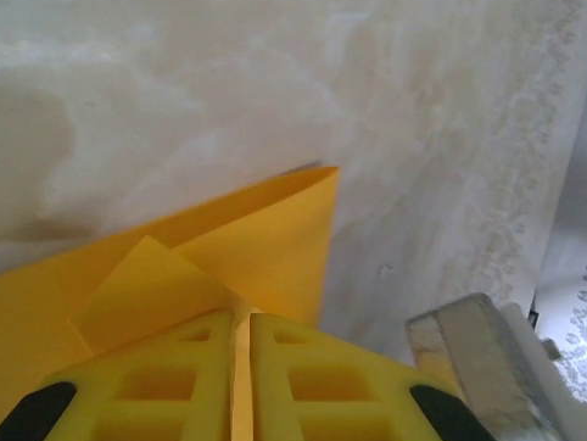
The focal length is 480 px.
The photo places the paper at (1, 333) at a depth of 0.072 m.
Relative to my fingers, the paper at (1, 333) is on my left.
From the hand camera's perspective, the paper at (1, 333) is offset from the gripper centerline by 0.017 m up.
